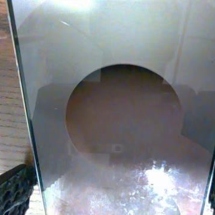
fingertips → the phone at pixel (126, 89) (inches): 1.8
